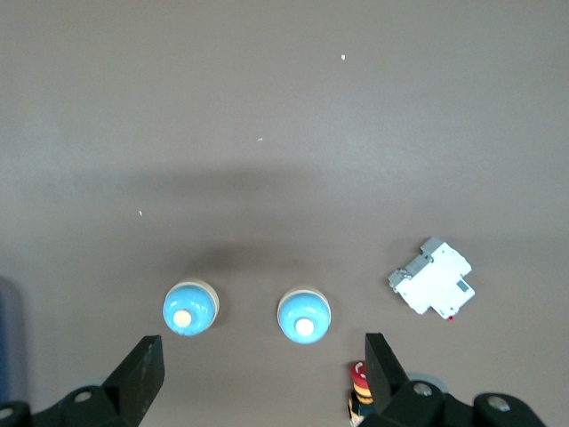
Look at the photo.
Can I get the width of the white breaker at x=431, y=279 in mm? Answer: 79 millimetres
